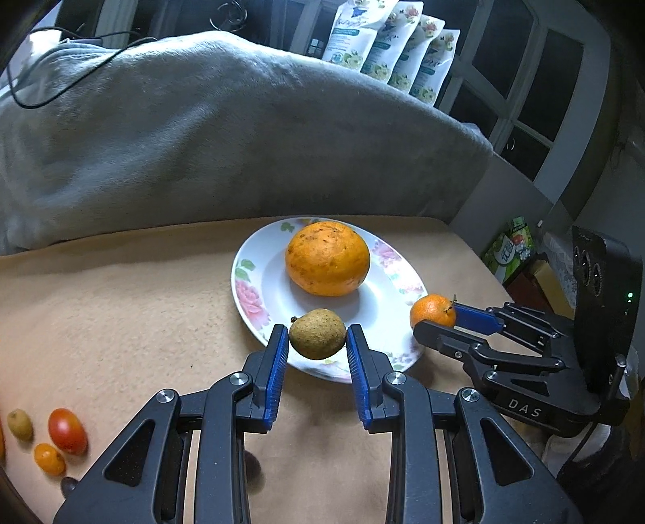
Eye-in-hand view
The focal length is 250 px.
Which direction, right or left, must x grow across the image so that the small orange fruit at column 435, row 308 gets a larger x than the small brownish-green fruit at column 317, row 335? -> right
Coming at the small brownish-green fruit at column 317, row 335 from the same side as the small orange fruit at column 435, row 308: is that the right or left in the camera image? -> right
